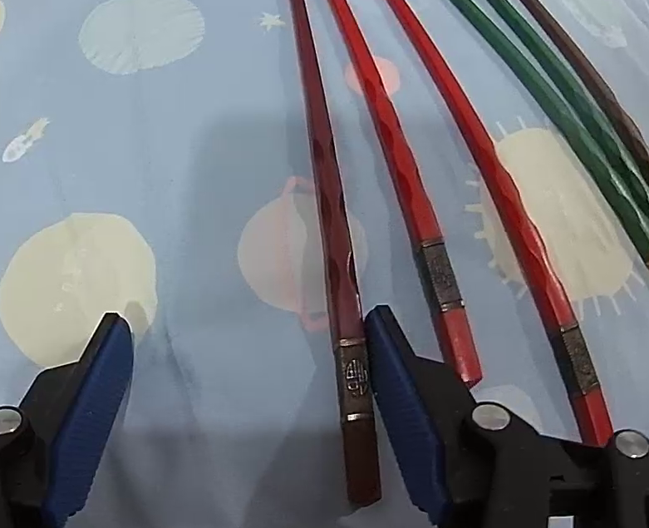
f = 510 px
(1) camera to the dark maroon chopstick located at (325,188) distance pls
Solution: About 0.145 metres.
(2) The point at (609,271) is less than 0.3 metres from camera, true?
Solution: Yes.
